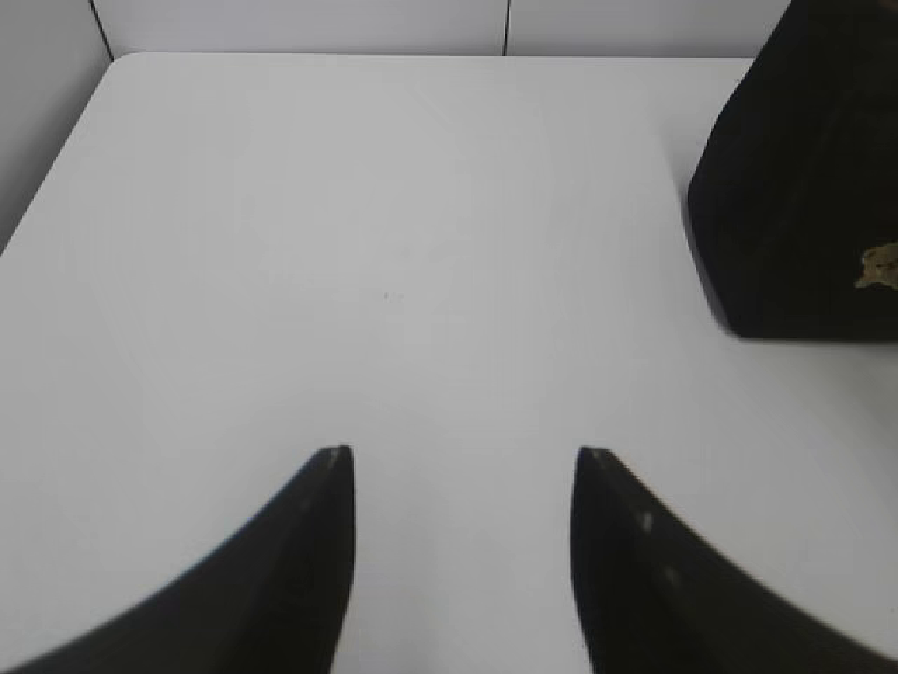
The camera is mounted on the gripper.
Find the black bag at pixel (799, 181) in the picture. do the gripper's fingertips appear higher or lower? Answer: lower
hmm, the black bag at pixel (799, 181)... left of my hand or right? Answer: right
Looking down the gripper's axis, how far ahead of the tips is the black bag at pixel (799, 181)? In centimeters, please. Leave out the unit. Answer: 27.4
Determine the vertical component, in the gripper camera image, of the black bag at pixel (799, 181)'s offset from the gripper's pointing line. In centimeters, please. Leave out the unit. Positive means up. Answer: 0.5
